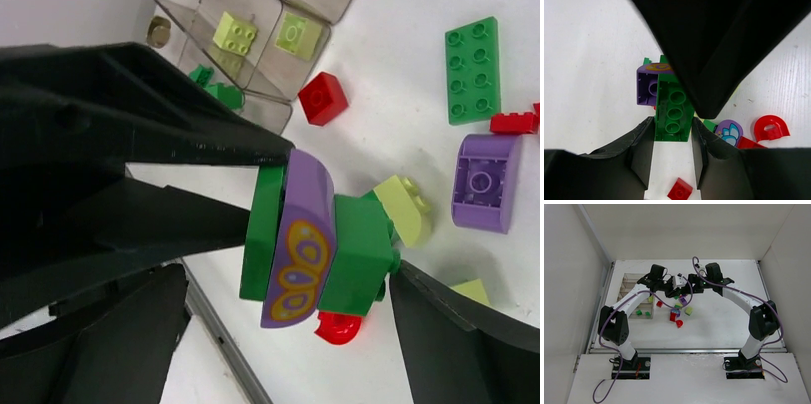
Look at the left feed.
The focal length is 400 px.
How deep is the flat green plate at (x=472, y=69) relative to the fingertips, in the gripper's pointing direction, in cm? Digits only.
15.7
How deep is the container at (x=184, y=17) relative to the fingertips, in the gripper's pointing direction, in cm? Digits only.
36.2
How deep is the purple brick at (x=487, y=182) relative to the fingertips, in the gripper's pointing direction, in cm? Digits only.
9.1
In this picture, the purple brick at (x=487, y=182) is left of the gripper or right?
right
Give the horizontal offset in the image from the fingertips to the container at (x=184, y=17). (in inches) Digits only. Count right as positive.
-4.7
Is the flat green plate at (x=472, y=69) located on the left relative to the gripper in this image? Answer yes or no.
No
